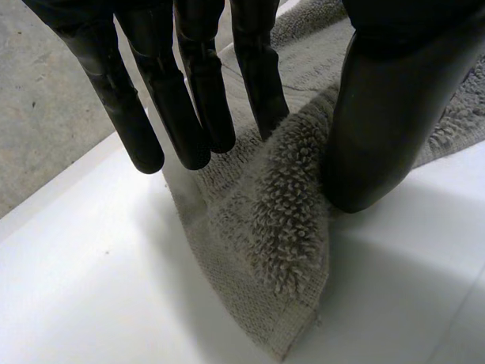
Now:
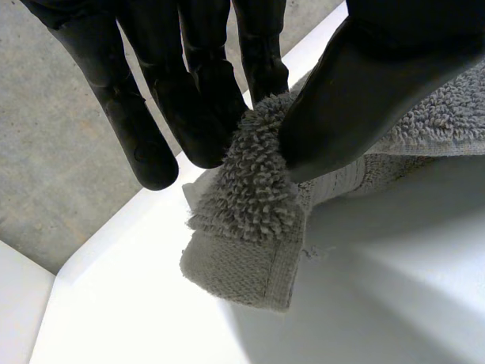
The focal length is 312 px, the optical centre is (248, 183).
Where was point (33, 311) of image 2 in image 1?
out of view
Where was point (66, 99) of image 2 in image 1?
out of view
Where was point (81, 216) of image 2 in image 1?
out of view
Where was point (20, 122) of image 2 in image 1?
out of view
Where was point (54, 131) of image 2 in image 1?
out of view
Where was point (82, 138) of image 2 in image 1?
out of view
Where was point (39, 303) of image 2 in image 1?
out of view
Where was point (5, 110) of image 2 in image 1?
out of view
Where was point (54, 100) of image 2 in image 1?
out of view
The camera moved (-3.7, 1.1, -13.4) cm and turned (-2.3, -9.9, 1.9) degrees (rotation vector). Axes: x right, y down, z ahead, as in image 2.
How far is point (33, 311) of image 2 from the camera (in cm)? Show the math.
Same point in image 1: out of view, so can't triangulate
Depth ≈ 48.1 cm
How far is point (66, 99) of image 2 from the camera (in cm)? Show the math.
Same point in image 1: out of view, so can't triangulate
Depth ≈ 56.9 cm
